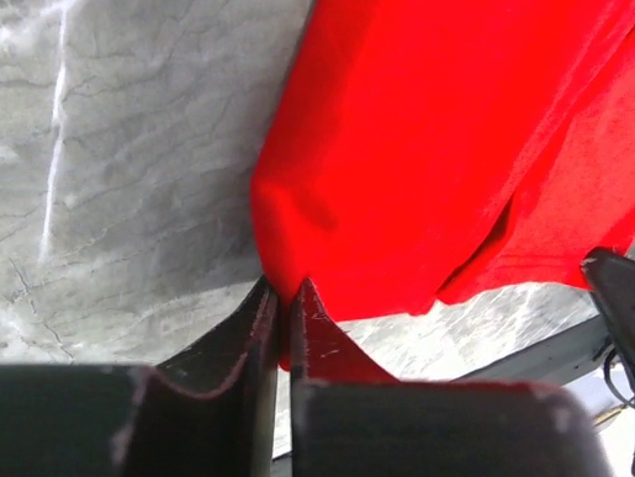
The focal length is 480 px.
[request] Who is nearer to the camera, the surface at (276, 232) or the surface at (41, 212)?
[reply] The surface at (41, 212)
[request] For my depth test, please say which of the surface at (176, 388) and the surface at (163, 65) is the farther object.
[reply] The surface at (163, 65)
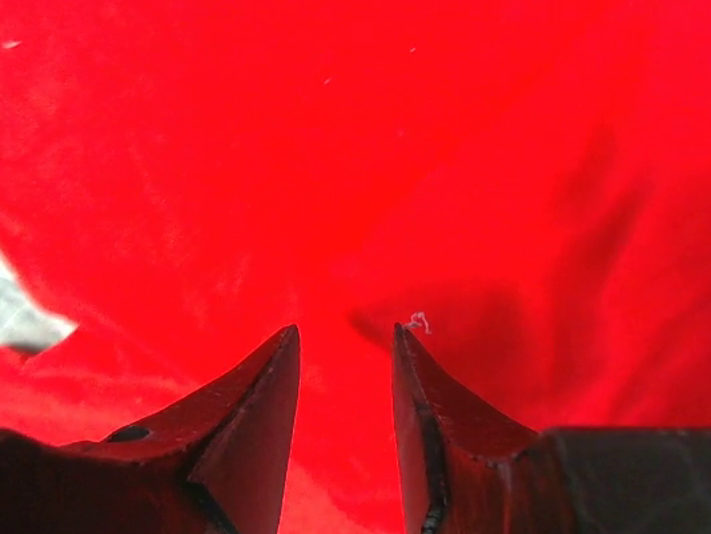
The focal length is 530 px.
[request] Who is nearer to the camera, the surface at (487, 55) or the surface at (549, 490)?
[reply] The surface at (549, 490)
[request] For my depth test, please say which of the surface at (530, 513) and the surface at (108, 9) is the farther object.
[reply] The surface at (108, 9)
